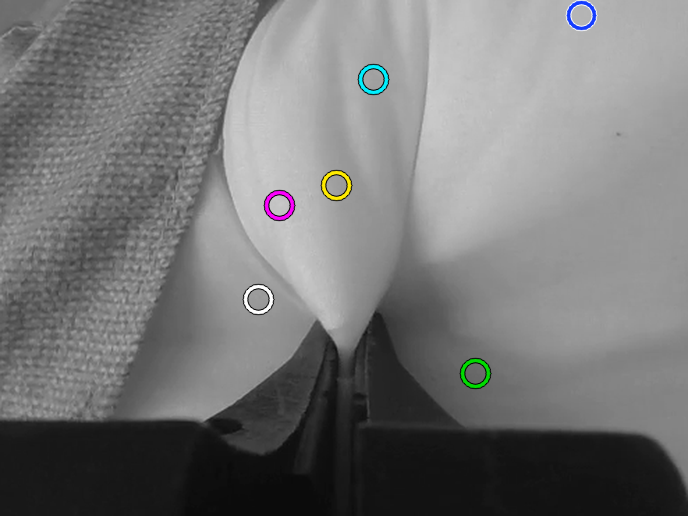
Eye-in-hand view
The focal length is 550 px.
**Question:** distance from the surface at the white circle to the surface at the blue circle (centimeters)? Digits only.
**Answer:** 10.9

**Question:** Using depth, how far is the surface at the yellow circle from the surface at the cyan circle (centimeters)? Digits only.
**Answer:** 2.9

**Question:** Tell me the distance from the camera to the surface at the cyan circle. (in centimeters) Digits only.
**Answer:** 13.6

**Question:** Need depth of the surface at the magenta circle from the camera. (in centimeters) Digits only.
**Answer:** 13.7

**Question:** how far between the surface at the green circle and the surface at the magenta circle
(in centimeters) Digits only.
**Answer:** 6.4

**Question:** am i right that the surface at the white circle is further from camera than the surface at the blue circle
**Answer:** yep

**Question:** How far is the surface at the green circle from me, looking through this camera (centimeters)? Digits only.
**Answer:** 13.4

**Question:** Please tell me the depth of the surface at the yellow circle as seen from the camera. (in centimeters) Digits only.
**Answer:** 13.3

